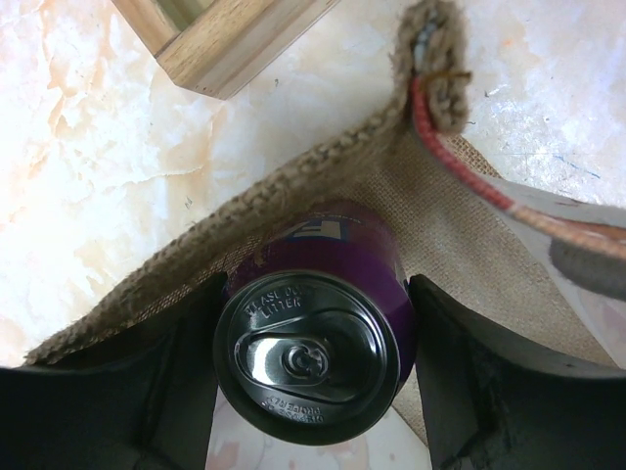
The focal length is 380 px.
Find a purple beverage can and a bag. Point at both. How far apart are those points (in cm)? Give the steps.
Purple beverage can: pixel (314, 345), depth ~ 10.3 cm
Bag: pixel (510, 247), depth ~ 19.6 cm
Gap in the image plane ~ 10.3 cm
Depth gap = 19.6 - 10.3 = 9.3 cm
Straight-line distance = sqrt(gap in the image plane**2 + depth gap**2) = sqrt(10.3**2 + 9.3**2) = 13.9 cm
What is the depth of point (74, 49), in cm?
22.0
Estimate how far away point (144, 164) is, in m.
0.228
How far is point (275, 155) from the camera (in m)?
0.212
